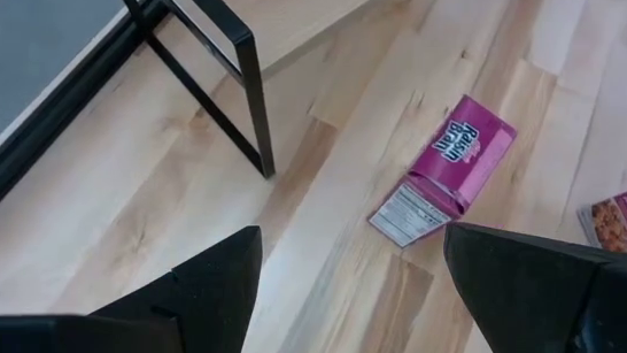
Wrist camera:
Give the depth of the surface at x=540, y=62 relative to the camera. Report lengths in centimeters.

Roughly 40.9 centimeters from the viewpoint.

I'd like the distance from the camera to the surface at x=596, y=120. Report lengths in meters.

About 0.385 meters.

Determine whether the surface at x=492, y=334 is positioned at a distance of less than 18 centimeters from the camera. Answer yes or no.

Yes.

